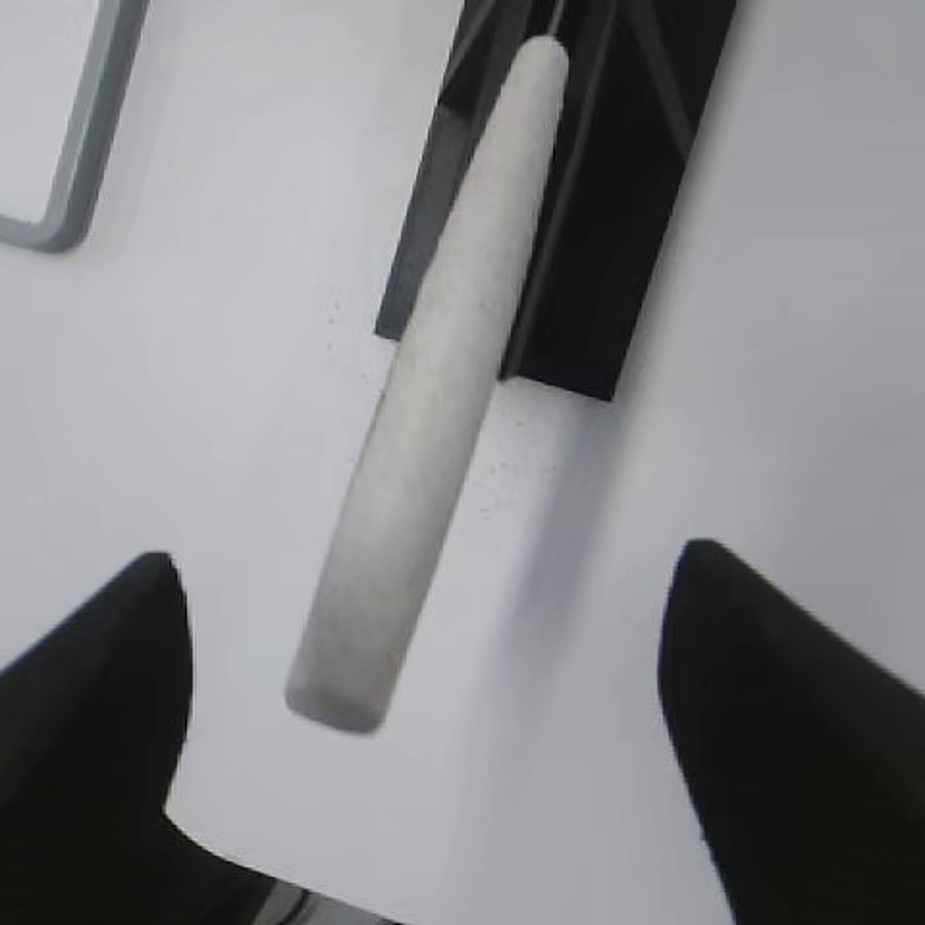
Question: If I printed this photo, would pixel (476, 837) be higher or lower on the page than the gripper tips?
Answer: Pixel (476, 837) is lower in the photo.

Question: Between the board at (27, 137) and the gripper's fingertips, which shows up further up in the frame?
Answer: The board at (27, 137) is further up in the frame.

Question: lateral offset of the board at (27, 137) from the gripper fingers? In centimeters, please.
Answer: The side offset from the fingertips to the board at (27, 137) works out to 12.5 centimetres left.

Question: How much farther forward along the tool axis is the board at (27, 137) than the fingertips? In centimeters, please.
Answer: Moving straight along its axis, the tool tip reaches the level of the board at (27, 137) after 22.3 centimetres.

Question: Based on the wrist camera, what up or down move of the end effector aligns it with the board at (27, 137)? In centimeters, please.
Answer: To bring the jaws onto the board at (27, 137) vertically in the wrist view, the gripper should travel 3.1 centimetres up.

